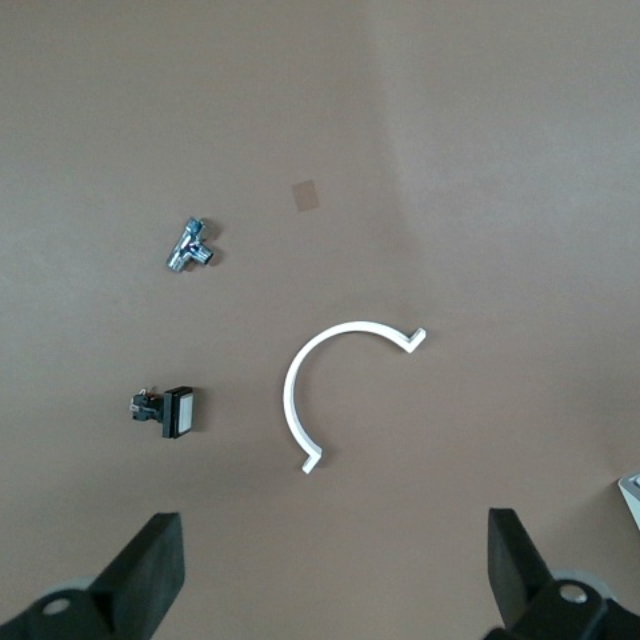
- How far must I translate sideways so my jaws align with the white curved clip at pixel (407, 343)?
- right: 4.8cm
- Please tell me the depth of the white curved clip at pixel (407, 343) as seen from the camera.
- around 54.4cm
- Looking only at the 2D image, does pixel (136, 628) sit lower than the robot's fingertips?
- yes
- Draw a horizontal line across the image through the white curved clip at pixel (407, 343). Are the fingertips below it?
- yes
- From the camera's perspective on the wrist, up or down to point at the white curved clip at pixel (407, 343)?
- up
